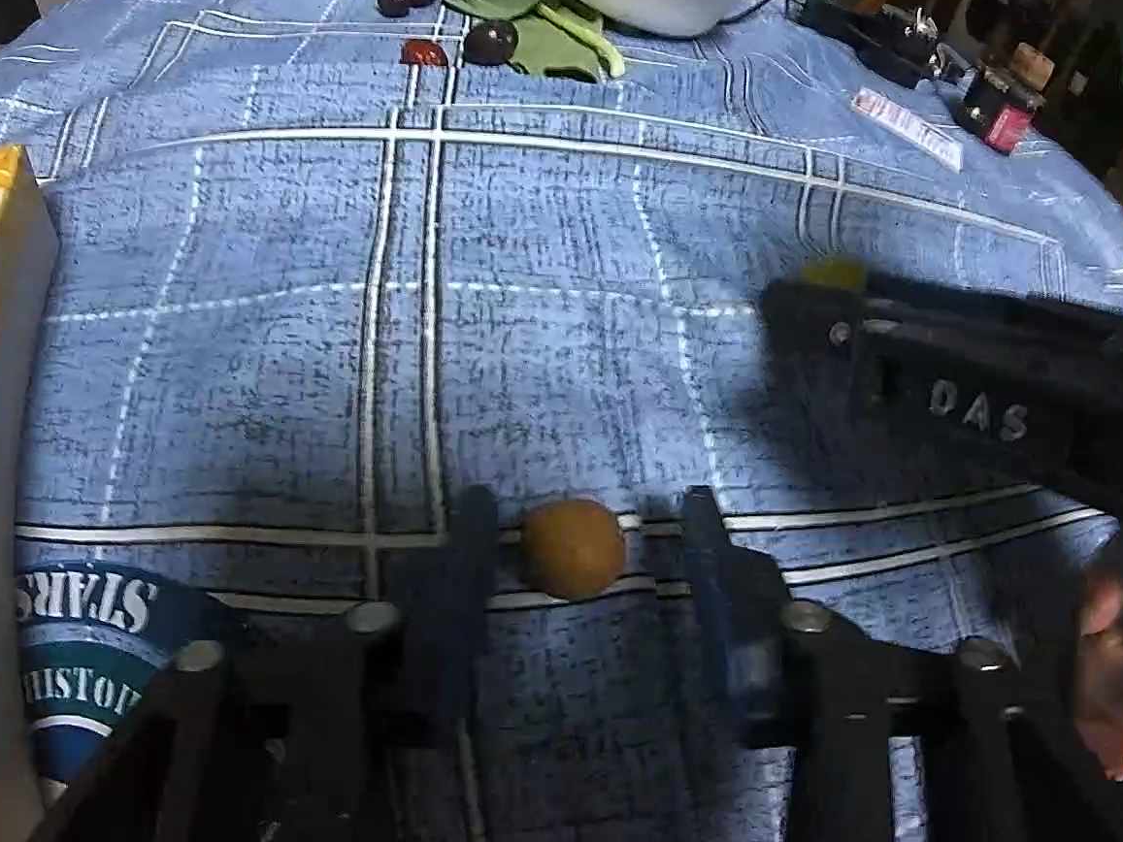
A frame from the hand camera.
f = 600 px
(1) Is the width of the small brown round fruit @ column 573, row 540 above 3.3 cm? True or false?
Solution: False
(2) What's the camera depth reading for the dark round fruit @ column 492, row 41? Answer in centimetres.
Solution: 25.6 cm
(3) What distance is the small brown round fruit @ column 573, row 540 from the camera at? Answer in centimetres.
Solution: 10.9 cm
